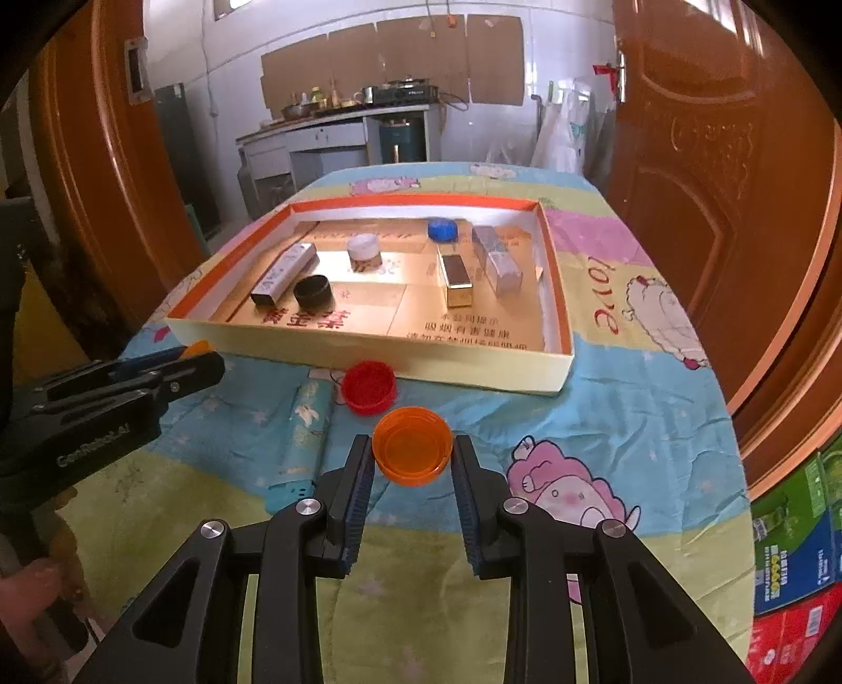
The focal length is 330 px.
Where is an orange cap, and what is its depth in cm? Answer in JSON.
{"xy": [413, 440], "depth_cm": 12.2}
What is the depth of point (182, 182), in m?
1.799
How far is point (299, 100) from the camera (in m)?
1.625
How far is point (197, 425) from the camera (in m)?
0.175
